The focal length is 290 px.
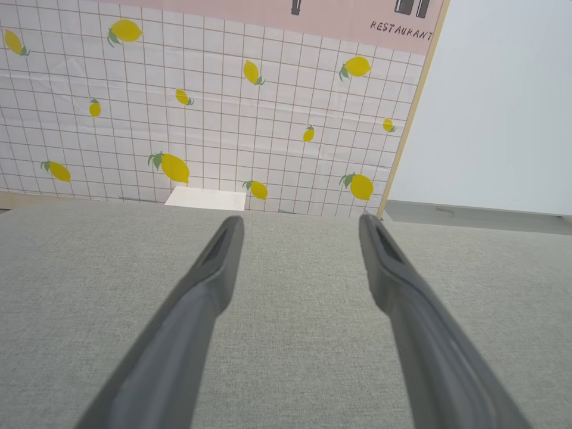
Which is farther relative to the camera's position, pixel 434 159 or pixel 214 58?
pixel 434 159

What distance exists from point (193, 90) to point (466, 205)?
3.821ft

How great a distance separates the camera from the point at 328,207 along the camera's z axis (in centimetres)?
99.4

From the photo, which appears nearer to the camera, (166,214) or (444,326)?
(444,326)

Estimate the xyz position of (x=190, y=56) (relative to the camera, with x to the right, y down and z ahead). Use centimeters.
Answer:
(-24.9, -41.2, 73.5)

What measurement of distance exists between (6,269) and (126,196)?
2.232ft

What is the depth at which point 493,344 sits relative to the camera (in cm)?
26.5

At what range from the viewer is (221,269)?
8.8 cm

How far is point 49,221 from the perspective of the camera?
0.365m

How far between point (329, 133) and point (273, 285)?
66.7 centimetres

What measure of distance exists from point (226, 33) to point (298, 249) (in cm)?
63.8

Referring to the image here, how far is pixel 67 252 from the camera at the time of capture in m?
0.312

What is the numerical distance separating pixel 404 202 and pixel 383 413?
3.686 ft

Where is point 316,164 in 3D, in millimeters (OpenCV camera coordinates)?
(96, -161, 915)

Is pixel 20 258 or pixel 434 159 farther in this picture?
pixel 434 159

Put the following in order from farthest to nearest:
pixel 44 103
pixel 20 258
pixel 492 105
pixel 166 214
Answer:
pixel 492 105, pixel 44 103, pixel 166 214, pixel 20 258

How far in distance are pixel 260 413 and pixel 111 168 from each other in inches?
35.45

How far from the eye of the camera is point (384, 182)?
37.83 inches

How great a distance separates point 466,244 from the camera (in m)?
0.424

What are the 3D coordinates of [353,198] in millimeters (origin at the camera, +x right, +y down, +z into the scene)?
(228, -58, 985)

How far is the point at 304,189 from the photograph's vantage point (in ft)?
3.142

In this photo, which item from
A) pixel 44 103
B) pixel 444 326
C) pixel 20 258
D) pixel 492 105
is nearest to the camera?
pixel 444 326

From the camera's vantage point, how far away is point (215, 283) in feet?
0.278
